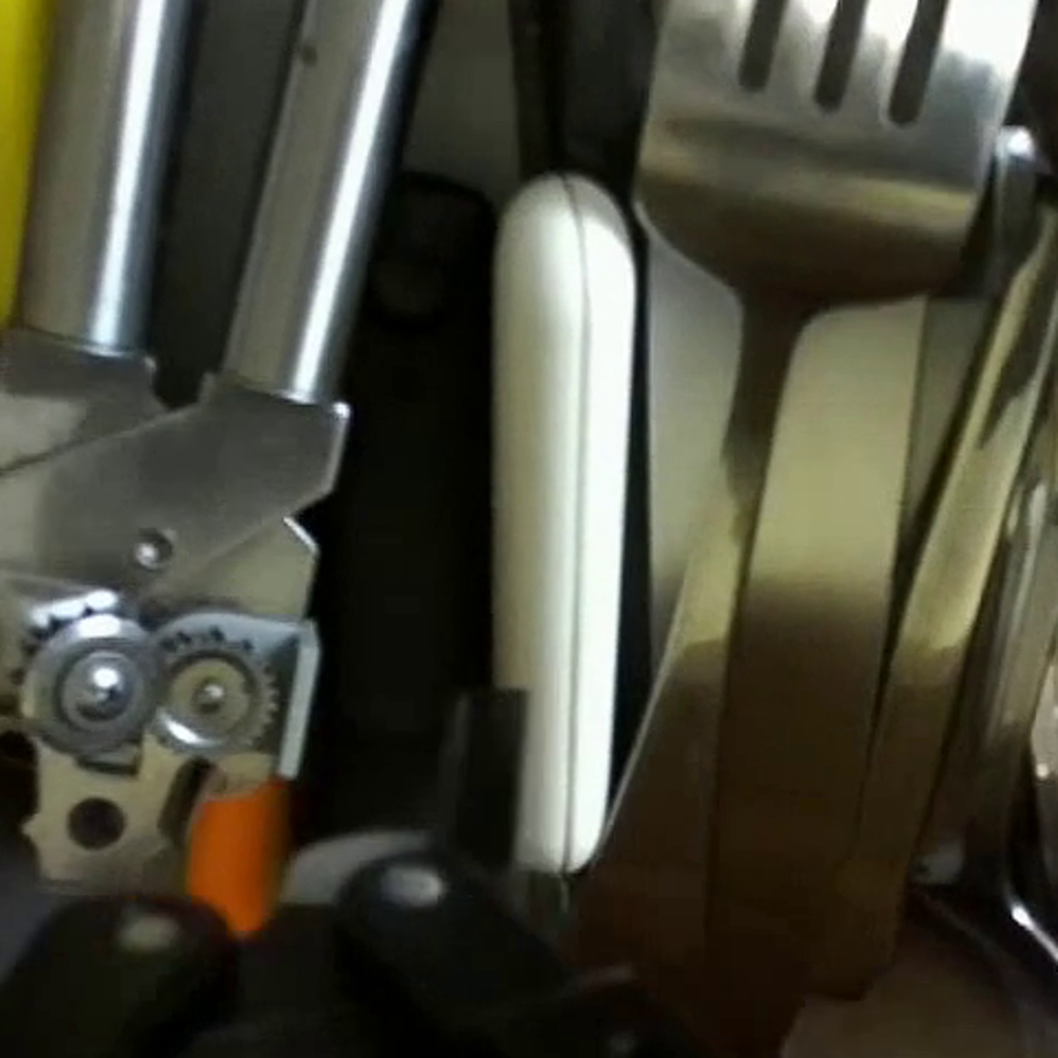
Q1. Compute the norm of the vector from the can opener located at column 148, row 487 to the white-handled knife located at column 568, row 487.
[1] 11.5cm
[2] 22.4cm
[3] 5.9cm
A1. [3]

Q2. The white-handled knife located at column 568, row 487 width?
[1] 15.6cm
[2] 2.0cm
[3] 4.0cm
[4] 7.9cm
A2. [2]

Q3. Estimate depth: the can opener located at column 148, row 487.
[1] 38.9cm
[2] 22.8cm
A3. [2]

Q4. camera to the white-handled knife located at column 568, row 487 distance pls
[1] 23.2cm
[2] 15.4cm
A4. [1]

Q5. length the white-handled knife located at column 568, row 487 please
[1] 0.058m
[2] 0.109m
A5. [2]

